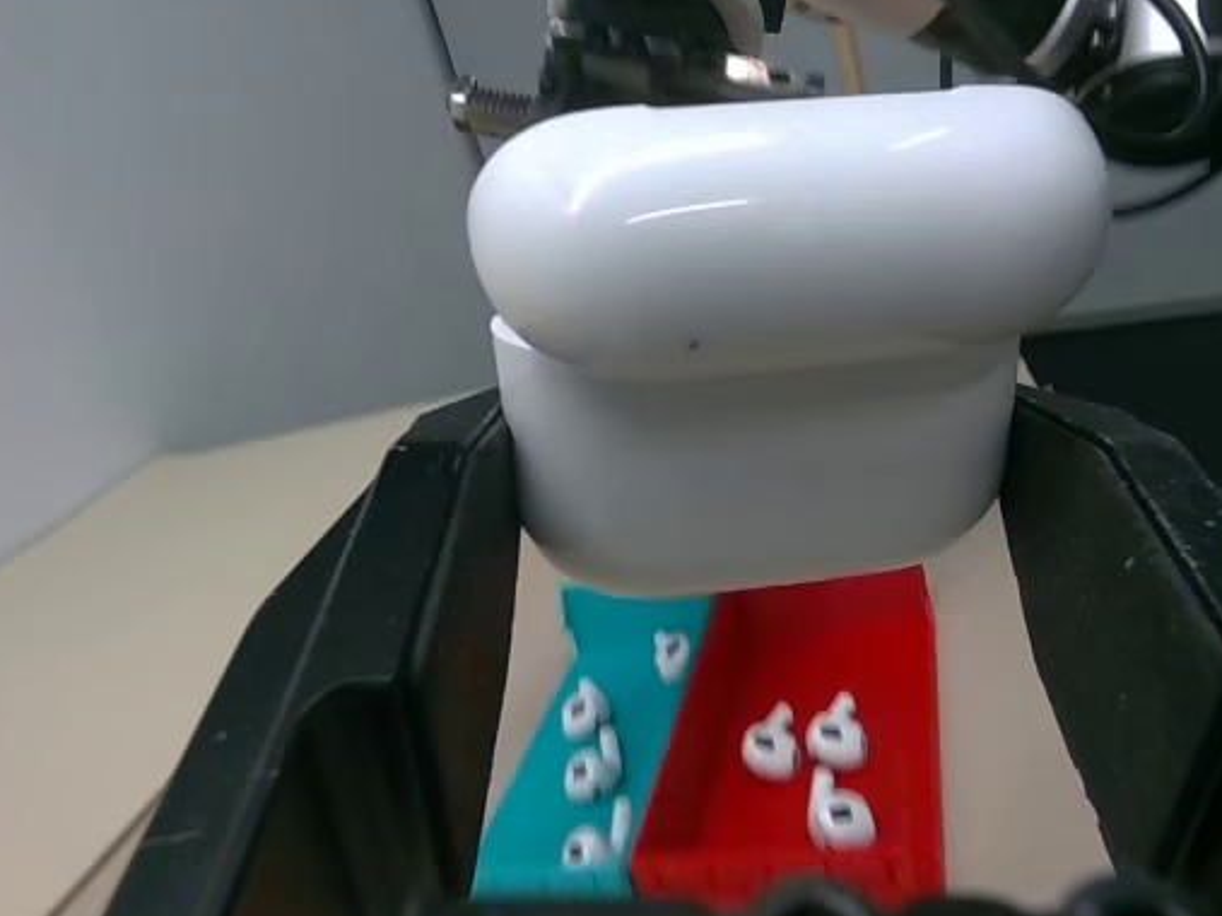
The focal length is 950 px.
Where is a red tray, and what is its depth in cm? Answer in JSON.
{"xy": [726, 832], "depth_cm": 26.8}
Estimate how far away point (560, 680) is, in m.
0.365
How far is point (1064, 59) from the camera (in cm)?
35.8
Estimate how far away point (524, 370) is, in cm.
8.4
